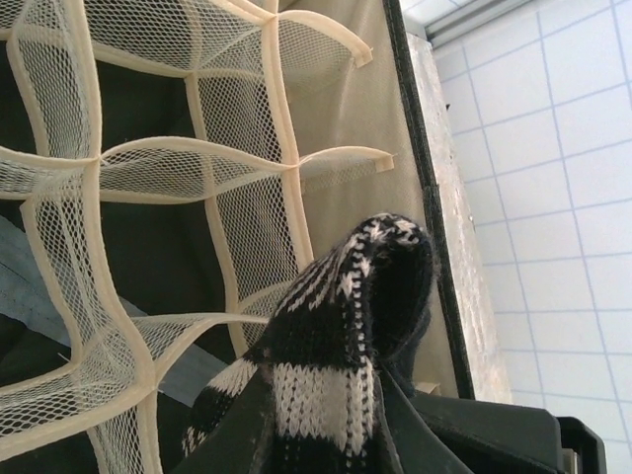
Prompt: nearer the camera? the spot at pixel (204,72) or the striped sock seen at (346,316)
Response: The striped sock seen at (346,316) is closest.

